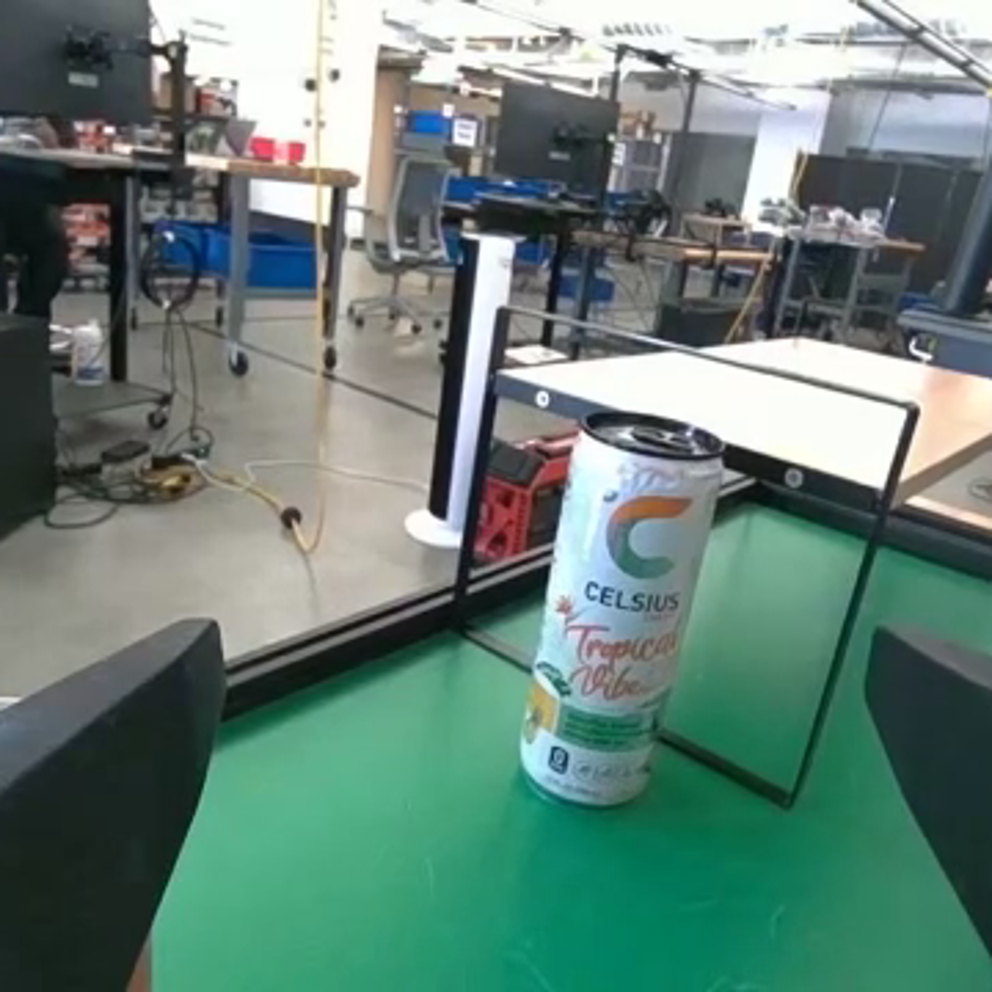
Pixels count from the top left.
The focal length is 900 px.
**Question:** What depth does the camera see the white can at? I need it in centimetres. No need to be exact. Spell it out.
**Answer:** Thirty-four centimetres.

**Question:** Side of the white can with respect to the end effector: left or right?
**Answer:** Right.

